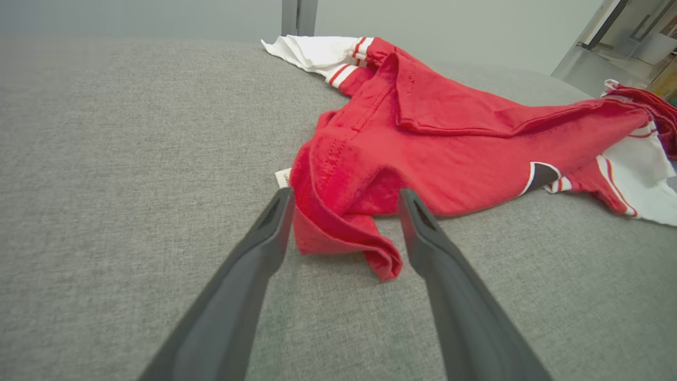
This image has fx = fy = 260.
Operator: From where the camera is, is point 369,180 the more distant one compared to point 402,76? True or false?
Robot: False
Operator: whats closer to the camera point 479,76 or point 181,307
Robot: Point 181,307
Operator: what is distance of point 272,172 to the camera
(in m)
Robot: 0.163 m
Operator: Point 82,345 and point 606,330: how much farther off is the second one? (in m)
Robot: 0.051 m
